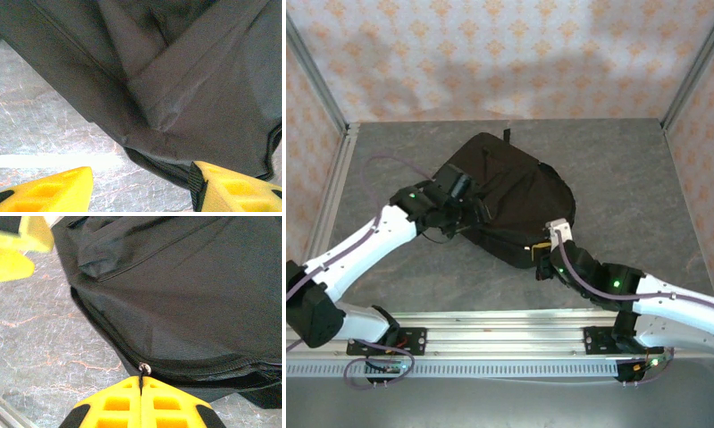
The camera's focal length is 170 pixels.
### Who's closer to the camera, the surface at column 172, row 361 or the bag at column 185, row 282?
the surface at column 172, row 361

### How far apart are the bag at column 185, row 282 and the surface at column 262, row 384 in real space, point to point? I need it in centimeters.
11.4 centimetres

### Give me the range from the camera to the surface at column 226, row 379. I need it in centimeters.
12.7 centimetres

### I'd like to know the distance between the surface at column 207, row 308 and the surface at column 33, row 290. I need it in centimeters.
45.5 centimetres

### Which is closer to the camera if you compare the surface at column 33, row 290 and the surface at column 207, row 308?
the surface at column 207, row 308

### Given the surface at column 48, row 260 and the surface at column 262, row 384, return the one farther from the camera.
the surface at column 48, row 260

